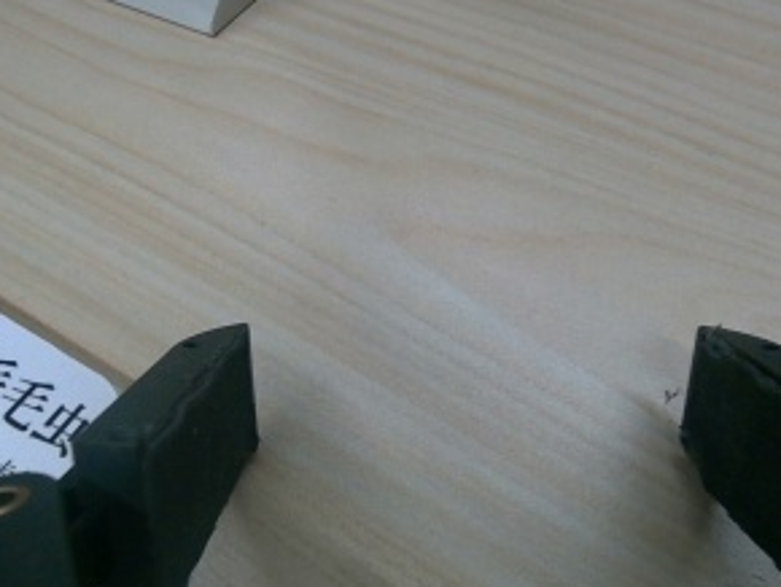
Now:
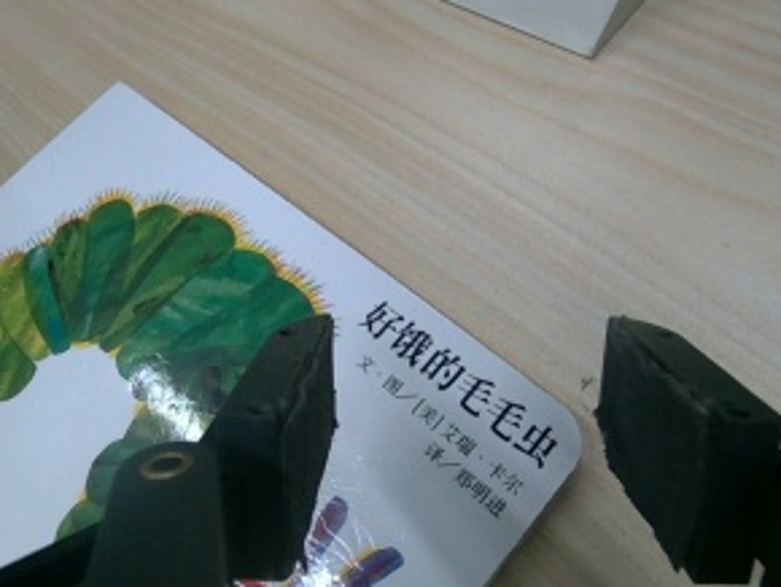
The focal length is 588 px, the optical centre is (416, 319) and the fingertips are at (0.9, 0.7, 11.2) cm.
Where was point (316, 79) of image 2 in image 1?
out of view
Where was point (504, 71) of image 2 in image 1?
[120, 49]
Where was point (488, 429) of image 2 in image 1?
[0, 419]
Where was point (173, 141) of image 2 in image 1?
out of view
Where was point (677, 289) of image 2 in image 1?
[278, 247]
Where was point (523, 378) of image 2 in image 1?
[57, 351]
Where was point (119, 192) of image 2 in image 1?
out of view
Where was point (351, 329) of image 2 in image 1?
out of view
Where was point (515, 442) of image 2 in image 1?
[34, 430]
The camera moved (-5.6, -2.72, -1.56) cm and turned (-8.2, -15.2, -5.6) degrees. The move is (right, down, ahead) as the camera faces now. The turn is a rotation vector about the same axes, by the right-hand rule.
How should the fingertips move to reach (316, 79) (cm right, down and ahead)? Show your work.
In image 1: out of view, so can't triangulate
Depth ≈ 19.1 cm
Right of the camera = (x - centre x) · depth / focal length = (316 - 416) · 19.1 / 588 = -3.2 cm
Down from the camera = (y - centre y) · depth / focal length = (79 - 319) · 19.1 / 588 = -7.8 cm
Offset = (right, down, depth) - fingertips = (-3.2, -7.8, 19.1) - (0.9, 0.7, 11.2) = (-4.1, -8.5, 7.9) cm
Between the fingers? no
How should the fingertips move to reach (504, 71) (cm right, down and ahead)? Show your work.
In image 1: (120, 49)
Lens distortion: small
With the camera's turn undone = (120, 49) rotated by (8.2, 15.2, 5.6) degrees = (311, -52)
Shift in x = 311 - 504 = -193 px
Pixels from centre = 311 - 416 = -105 px
Depth = (focal length · move right - pixels from centre · move ahead) / shift = (588 · (-5.6) - (-105) · (-1.56)) / (-193) = (-3292.8 - 163.8) / (-193) = -3456.6 / (-193) = 17.9 cm
Right of the camera = (x - centre x) · depth / focal length = (504 - 416) · 17.9 / 588 = 2.7 cm
Down from the camera = (y - centre y) · depth / focal length = (71 - 319) · 17.9 / 588 = -7.5 cm
Offset = (right, down, depth) - fingertips = (2.7, -7.5, 17.9) - (0.9, 0.7, 11.2) = (1.8, -8.2, 6.7) cm
Between the fingers? no
